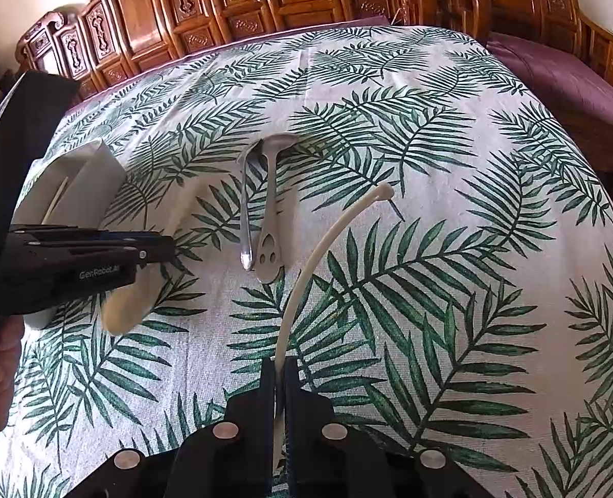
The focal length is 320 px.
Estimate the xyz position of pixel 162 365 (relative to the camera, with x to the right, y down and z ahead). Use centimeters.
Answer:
(-8.6, 6.9, 16.5)

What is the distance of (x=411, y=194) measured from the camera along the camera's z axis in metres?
0.213

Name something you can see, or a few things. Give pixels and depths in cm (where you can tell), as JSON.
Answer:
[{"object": "palm-leaf cloth", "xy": [434, 202], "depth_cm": 20.5}, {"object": "purple-cushioned bench", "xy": [572, 85]}, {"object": "cream plastic spatula", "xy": [312, 262]}]

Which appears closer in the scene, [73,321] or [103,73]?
[73,321]

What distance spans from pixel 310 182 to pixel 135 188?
0.611 ft

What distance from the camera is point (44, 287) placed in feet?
0.301

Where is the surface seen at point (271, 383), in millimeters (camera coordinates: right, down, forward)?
(-11, 45, 100)

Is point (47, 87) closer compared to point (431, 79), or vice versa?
point (47, 87)

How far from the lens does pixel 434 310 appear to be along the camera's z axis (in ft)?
0.523

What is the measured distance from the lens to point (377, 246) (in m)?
0.191

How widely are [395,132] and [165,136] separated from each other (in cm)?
27.0

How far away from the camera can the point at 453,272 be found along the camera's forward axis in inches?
6.74

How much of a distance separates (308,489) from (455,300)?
13.4cm

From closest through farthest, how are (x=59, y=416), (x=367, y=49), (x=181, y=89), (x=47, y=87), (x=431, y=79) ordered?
1. (x=47, y=87)
2. (x=59, y=416)
3. (x=431, y=79)
4. (x=367, y=49)
5. (x=181, y=89)

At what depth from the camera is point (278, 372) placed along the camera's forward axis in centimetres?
11.2

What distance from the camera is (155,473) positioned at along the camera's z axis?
5.7cm

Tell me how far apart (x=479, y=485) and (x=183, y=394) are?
15.4 centimetres

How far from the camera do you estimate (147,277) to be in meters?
0.191
